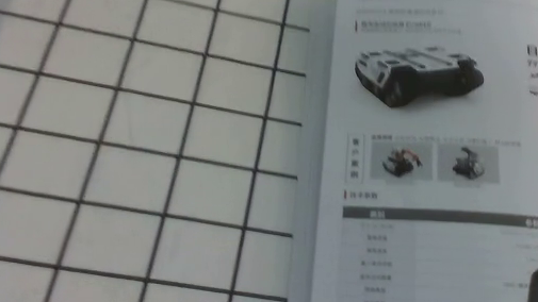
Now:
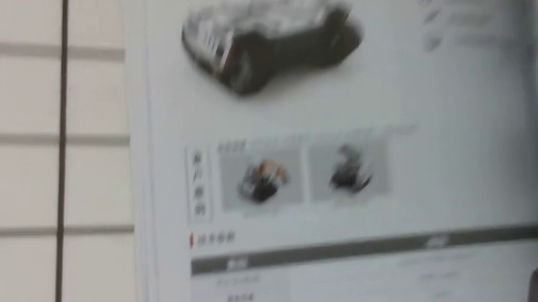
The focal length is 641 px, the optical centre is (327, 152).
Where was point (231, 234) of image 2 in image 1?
[375, 194]
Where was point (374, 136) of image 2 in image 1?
[490, 146]
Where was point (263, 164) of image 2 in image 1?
[403, 151]
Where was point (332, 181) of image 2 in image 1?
[454, 169]
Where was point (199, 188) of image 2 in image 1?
[355, 161]
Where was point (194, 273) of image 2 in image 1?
[345, 216]
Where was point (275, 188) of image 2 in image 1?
[411, 168]
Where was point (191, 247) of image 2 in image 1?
[344, 198]
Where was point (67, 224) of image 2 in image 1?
[261, 169]
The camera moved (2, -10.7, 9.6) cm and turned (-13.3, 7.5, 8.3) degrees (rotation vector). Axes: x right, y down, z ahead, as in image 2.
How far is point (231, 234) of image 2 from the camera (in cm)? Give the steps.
Match in image 1: (375, 194)
Lens distortion: small
With the camera's turn undone = (375, 194) rotated by (13.3, -7.5, -8.3) degrees = (286, 43)
Shift in y = 43 - 234 = -191 px
Pixels from centre = 43 - 152 = -109 px
Depth = (focal length * move down - pixels from centre * move ahead) / shift = (641 * (-10.7) - (-109) * 9.6) / (-191) = (-6858.7 - (-1046.4)) / (-191) = -5812.3 / (-191) = 30.4 cm
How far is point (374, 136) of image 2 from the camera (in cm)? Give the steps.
Match in image 1: (490, 146)
Lens distortion: small
With the camera's turn undone = (490, 146) rotated by (13.3, -7.5, -8.3) degrees = (393, -22)
Shift in y = -22 - 136 = -158 px
Pixels from centre = -22 - 152 = -174 px
Depth = (focal length * move down - pixels from centre * move ahead) / shift = (641 * (-10.7) - (-174) * 9.6) / (-158) = (-6858.7 - (-1670.4)) / (-158) = -5188.3 / (-158) = 32.8 cm
